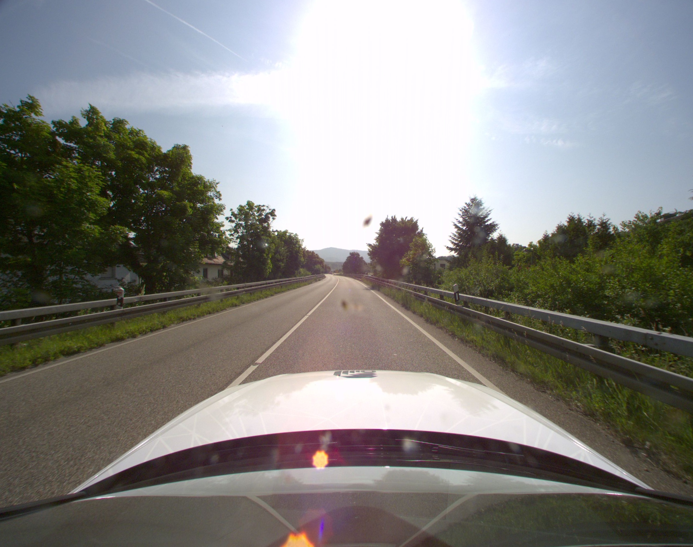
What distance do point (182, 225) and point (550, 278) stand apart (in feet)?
47.6

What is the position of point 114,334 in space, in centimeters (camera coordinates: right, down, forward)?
(-580, 152, 633)

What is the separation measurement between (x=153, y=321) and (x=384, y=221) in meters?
25.8

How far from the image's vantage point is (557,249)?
19.7 meters

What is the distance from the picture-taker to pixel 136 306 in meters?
8.72

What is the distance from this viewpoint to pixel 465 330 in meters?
5.89

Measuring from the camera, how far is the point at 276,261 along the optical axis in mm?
27750

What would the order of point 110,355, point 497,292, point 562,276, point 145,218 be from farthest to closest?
point 145,218
point 497,292
point 562,276
point 110,355

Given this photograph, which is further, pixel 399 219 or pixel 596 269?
pixel 399 219

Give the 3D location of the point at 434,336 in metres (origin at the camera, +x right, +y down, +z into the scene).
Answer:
(1.99, 1.51, 6.18)

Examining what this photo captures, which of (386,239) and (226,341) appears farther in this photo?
(386,239)

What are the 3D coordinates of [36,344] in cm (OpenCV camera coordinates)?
(-635, 144, 524)

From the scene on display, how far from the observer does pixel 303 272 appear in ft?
164

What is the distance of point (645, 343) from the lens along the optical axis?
271 cm

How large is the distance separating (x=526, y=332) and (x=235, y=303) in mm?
12163

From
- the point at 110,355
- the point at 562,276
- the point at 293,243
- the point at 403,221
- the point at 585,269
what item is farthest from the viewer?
the point at 293,243

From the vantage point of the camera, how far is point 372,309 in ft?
35.9

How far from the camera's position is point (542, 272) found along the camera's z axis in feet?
21.4

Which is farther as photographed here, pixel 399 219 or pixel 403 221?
pixel 399 219

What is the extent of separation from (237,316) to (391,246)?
22450mm

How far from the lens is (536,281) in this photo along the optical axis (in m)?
5.83

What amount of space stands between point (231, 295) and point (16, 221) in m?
7.28

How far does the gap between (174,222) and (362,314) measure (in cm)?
866
